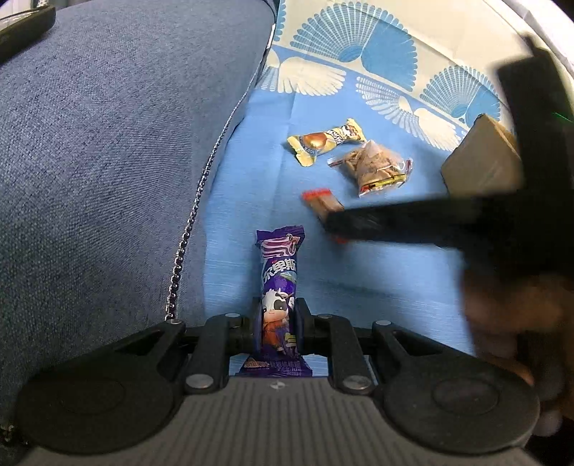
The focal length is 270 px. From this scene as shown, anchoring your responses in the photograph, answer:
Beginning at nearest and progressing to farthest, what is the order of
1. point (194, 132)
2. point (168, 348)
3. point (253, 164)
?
1. point (168, 348)
2. point (194, 132)
3. point (253, 164)

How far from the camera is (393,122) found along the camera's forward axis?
439 mm

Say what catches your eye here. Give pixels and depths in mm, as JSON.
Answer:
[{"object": "cardboard box", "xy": [481, 165], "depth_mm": 279}, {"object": "purple cow-print snack bar", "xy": [279, 265], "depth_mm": 160}]

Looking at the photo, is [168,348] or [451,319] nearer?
[168,348]

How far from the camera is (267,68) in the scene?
444 millimetres

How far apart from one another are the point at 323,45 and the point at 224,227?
0.460 meters

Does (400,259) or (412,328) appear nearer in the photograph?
(412,328)

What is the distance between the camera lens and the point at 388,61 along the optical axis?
44.2 centimetres

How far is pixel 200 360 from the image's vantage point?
2.72 inches

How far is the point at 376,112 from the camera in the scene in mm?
445

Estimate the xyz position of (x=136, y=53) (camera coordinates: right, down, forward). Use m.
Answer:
(-0.063, -0.082, 0.084)

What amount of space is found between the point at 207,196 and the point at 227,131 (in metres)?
0.081

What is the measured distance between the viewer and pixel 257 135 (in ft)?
1.029

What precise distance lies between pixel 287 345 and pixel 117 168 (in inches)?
4.48

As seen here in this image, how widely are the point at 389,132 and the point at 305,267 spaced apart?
1.082ft

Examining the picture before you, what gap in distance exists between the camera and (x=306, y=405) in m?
0.052

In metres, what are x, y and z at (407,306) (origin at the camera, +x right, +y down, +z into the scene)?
(0.115, 0.061, 0.215)

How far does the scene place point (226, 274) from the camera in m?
0.196
